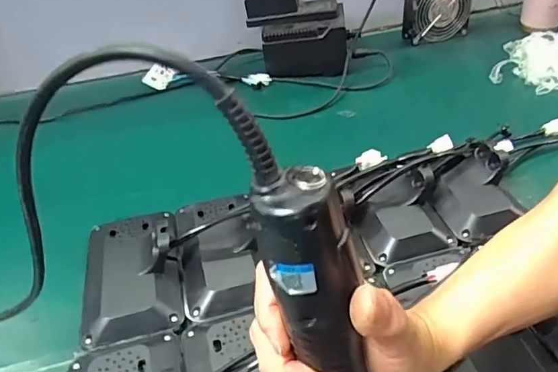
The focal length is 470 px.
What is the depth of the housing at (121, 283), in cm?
46.6
